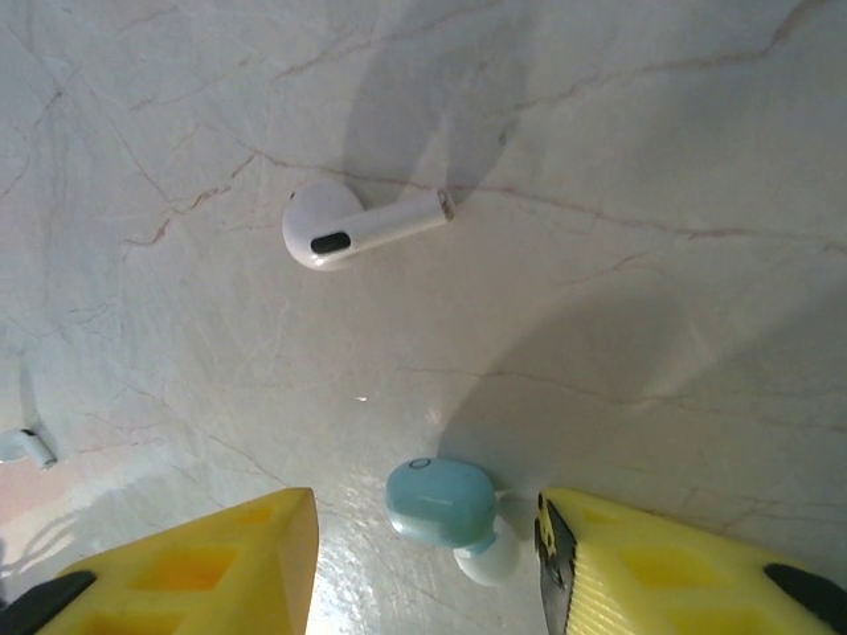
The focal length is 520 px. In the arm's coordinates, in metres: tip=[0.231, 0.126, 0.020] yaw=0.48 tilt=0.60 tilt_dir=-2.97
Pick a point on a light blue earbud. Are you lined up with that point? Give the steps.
Light blue earbud: pixel (444, 503)
Where the gripper would land if lowered vertically: (428, 512)
Gap right in the picture ~ 0.002 m
Gap up in the picture ~ 0.002 m
Picture right, in the arm's axes = (cos(yaw), sin(yaw)) = (cos(0.48), sin(0.48)) = (0.887, 0.462)
Picture up, in the arm's axes = (-sin(yaw), cos(yaw)) = (-0.462, 0.887)
Move = gap right * picture right + gap up * picture up = 0.002 * (0.887, 0.462) + 0.002 * (-0.462, 0.887) = (0.001, 0.003) m
Target = tip + move = (0.231, 0.126) + (0.001, 0.003) = (0.232, 0.129) m
Length of the move = sqrt(0.001**2 + 0.003**2) = 0.003 m
Lined up (within 0.02 m)? 0.003 < 0.02, so yes
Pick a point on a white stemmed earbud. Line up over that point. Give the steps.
White stemmed earbud: pixel (351, 225)
Where the gripper would land if lowered vertically: (428, 512)
Gap right in the picture ~ -0.013 m
Gap up in the picture ~ 0.051 m
Picture right, in the arm's axes = (cos(yaw), sin(yaw)) = (cos(0.48), sin(0.48)) = (0.887, 0.462)
Picture up, in the arm's axes = (-sin(yaw), cos(yaw)) = (-0.462, 0.887)
Move = gap right * picture right + gap up * picture up = -0.013 * (0.887, 0.462) + 0.051 * (-0.462, 0.887) = (-0.035, 0.039) m
Target = tip + move = (0.231, 0.126) + (-0.035, 0.039) = (0.196, 0.165) m
Length of the move = sqrt((-0.035)**2 + 0.039**2) = 0.052 m
Lined up already (within 0.02 m)? 0.052 >= 0.02, so no
